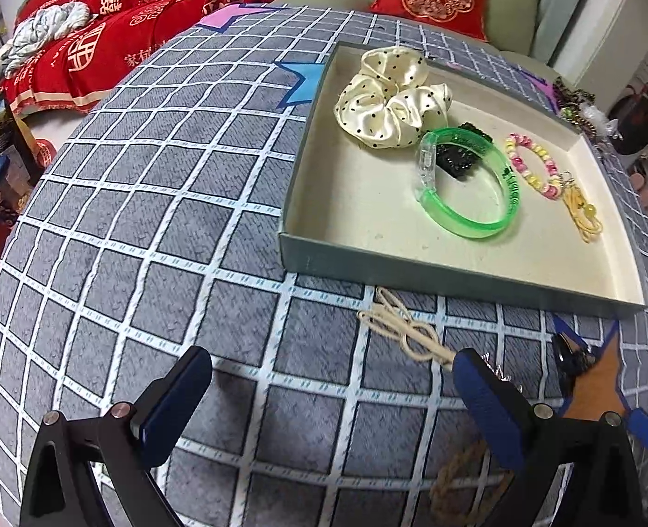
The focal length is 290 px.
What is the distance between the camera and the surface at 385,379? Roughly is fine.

Its depth is about 122 mm.

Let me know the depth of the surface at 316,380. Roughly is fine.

I'd say 120 mm.

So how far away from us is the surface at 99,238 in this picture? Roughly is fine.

It's about 139 mm away.

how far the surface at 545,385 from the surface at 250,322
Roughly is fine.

Estimated: 173 mm.

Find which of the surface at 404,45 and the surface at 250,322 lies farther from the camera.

It would be the surface at 404,45.

